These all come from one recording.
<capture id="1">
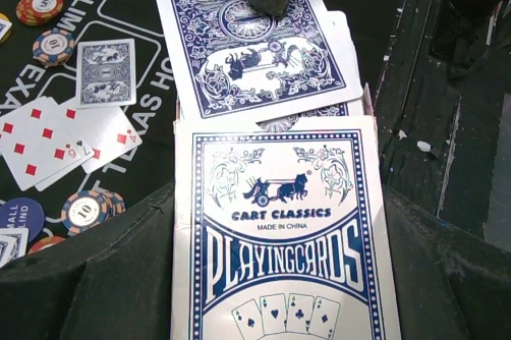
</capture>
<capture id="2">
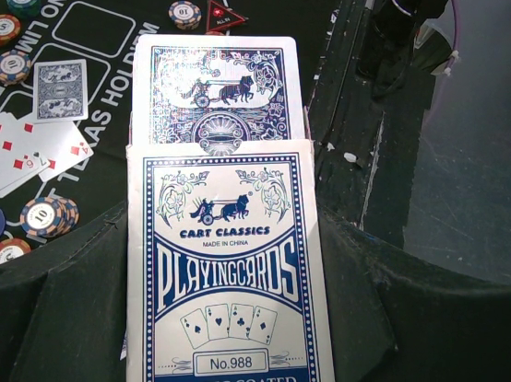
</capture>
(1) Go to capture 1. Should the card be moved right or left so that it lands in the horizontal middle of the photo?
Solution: Right
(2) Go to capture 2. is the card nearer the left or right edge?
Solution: Left
